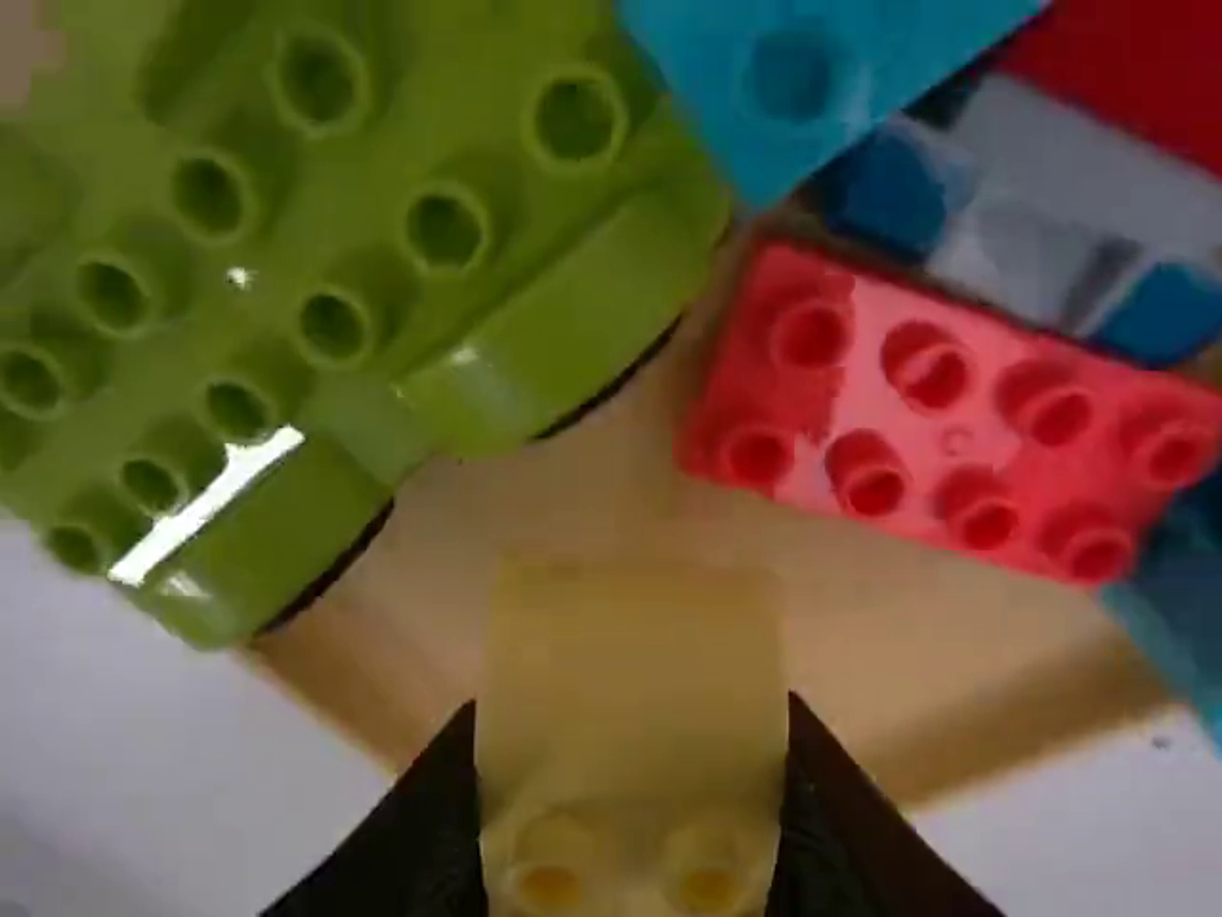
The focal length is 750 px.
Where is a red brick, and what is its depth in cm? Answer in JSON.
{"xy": [936, 421], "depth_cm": 9.0}
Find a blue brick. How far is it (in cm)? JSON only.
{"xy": [800, 75], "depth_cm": 5.6}
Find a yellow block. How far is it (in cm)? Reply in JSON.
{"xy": [631, 658], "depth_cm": 7.6}
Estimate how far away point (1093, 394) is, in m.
0.086
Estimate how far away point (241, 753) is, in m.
0.146
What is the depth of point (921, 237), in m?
0.078
